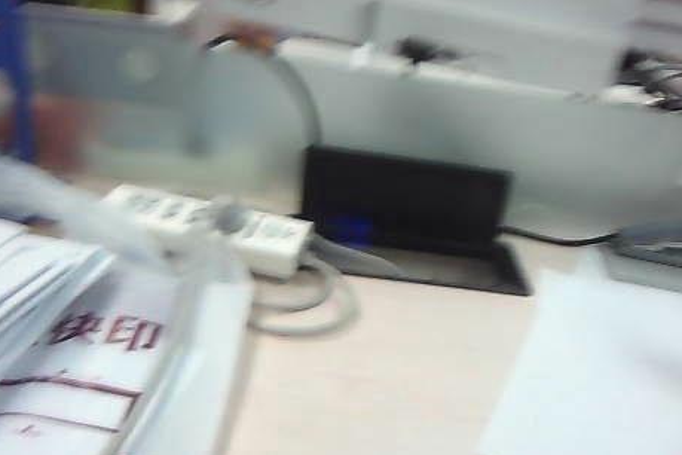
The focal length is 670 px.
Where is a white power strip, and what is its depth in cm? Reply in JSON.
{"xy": [271, 243], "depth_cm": 62.0}
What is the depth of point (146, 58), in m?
0.711
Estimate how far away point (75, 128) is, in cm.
75.2
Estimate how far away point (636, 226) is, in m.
0.798
